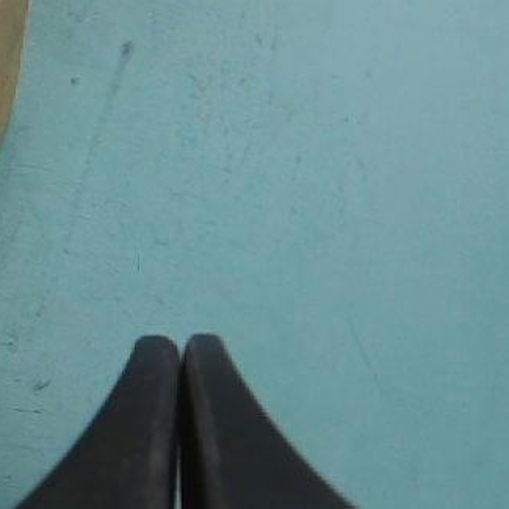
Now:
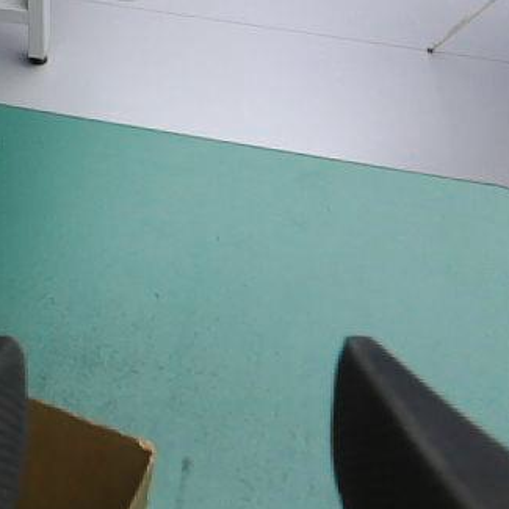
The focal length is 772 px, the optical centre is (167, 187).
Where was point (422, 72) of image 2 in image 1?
out of view
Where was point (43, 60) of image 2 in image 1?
out of view
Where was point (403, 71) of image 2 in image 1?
out of view
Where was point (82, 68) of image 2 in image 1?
out of view
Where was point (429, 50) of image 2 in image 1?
out of view
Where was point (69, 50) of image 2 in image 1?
out of view
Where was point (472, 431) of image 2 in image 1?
on the gripper
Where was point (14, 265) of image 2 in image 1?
out of view
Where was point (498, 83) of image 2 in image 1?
out of view
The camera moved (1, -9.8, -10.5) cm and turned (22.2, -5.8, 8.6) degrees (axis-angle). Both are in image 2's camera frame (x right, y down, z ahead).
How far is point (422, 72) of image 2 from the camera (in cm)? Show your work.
Match in image 1: out of view, so can't triangulate
Depth by eye ≈ 248.8 cm
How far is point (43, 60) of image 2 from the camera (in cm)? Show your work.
Match in image 1: out of view, so can't triangulate
Depth by eye ≈ 225.5 cm
